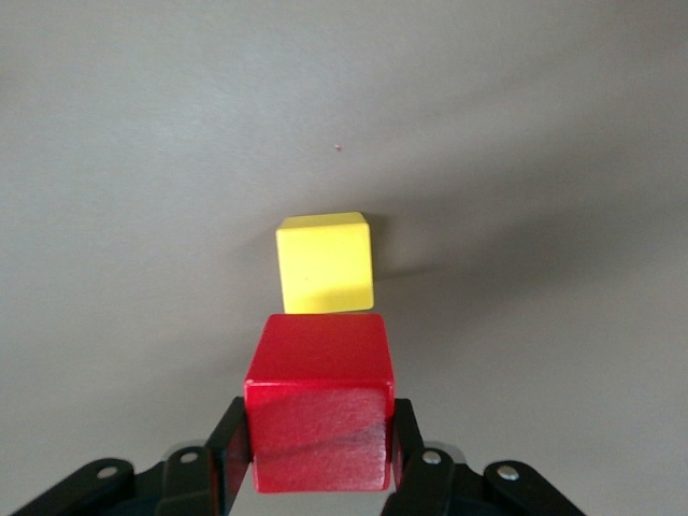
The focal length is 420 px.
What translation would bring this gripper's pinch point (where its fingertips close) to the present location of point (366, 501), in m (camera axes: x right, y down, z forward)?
(0.025, 0.128, 0.165)

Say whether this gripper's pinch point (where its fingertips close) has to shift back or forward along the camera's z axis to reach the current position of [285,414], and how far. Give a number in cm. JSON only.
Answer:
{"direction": "back", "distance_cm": 2.1}

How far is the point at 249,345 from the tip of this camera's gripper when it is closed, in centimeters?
13.9

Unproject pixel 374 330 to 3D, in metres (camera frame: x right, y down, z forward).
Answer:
(0.011, 0.028, 0.173)

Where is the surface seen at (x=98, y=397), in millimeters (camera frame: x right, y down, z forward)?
(-176, 95, 292)

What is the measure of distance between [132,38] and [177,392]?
23.0 centimetres

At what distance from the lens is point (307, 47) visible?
24.7cm

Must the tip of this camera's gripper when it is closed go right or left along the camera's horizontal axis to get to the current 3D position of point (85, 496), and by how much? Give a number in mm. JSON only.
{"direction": "left", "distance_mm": 51}

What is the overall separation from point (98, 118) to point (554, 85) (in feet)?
0.927

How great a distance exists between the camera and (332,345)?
16.2 cm

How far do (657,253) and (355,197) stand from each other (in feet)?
0.725

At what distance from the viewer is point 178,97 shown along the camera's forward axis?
0.249m

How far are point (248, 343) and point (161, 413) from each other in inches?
3.32

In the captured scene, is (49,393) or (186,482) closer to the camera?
(186,482)

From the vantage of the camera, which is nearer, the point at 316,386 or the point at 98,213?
the point at 316,386

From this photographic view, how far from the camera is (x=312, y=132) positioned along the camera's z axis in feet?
0.851

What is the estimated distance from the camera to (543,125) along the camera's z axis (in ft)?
0.879

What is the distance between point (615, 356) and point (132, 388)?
357 millimetres

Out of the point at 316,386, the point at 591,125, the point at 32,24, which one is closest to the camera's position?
the point at 316,386

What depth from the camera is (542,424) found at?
0.324 meters

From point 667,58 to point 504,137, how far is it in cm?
11.2

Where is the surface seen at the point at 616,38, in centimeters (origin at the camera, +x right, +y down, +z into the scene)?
(16.8, -14.0, 25.8)

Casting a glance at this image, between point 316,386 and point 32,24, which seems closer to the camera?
point 316,386

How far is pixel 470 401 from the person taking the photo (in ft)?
1.030

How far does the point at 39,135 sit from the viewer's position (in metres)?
0.249

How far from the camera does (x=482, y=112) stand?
263 millimetres

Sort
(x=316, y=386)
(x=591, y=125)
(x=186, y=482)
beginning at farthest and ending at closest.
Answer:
(x=591, y=125)
(x=316, y=386)
(x=186, y=482)
